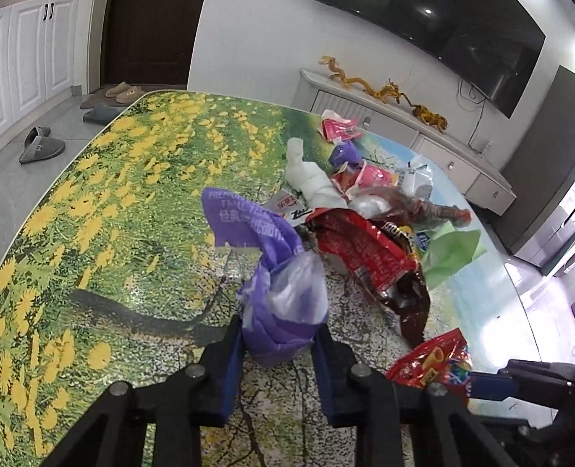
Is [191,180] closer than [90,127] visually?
Yes

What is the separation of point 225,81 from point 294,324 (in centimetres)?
148.4

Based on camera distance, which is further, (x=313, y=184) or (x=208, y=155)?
(x=208, y=155)

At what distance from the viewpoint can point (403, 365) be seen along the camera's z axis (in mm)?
133

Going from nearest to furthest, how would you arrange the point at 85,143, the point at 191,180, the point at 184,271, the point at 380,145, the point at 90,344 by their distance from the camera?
the point at 90,344, the point at 184,271, the point at 191,180, the point at 380,145, the point at 85,143

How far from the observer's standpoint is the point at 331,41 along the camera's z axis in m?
1.069

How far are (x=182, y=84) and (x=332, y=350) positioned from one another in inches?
86.32

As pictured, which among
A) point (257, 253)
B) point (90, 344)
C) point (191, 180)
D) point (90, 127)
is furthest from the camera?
point (90, 127)

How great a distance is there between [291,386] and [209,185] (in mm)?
170

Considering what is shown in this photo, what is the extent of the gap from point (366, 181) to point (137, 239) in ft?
0.608

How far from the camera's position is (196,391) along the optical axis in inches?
2.61

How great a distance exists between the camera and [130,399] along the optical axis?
0.185ft

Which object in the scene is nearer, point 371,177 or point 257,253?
point 257,253

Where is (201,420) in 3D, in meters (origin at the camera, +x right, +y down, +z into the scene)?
(-0.025, 0.055, 0.058)

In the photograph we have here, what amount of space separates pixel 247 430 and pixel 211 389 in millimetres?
56

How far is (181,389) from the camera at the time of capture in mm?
64

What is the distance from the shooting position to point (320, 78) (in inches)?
42.95

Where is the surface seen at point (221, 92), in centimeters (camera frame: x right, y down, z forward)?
(-36.3, -81.0, 127.6)

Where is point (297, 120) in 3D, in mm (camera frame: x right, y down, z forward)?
(16, -177, 377)

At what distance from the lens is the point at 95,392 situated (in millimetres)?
84

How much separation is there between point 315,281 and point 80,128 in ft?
5.282

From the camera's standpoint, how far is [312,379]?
12.6cm

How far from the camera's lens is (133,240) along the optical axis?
0.154 meters
